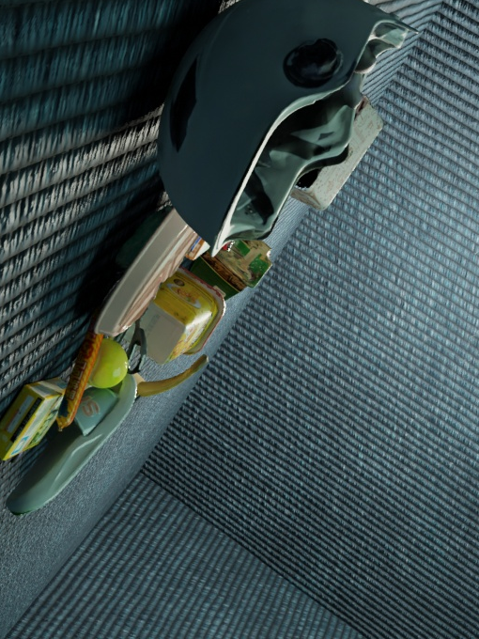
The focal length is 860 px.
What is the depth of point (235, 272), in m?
1.459
